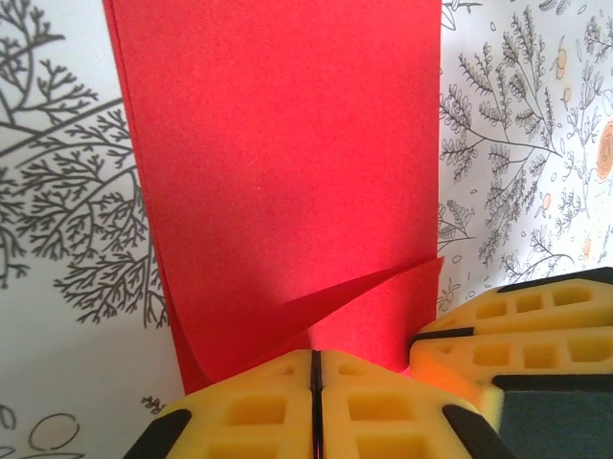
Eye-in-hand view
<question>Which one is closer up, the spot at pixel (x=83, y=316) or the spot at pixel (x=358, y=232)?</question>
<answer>spot at pixel (x=83, y=316)</answer>
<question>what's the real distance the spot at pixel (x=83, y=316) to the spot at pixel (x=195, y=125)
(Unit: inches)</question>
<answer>1.6</answer>
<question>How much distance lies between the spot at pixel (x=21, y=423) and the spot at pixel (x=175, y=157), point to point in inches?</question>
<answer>2.1</answer>
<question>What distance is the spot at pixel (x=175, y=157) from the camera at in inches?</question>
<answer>2.9</answer>
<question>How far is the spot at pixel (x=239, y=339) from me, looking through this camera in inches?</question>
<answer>3.5</answer>
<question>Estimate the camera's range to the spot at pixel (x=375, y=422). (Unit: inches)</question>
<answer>2.3</answer>
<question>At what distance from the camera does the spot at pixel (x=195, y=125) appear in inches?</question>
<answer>2.9</answer>
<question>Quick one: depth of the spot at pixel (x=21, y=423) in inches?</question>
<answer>2.5</answer>
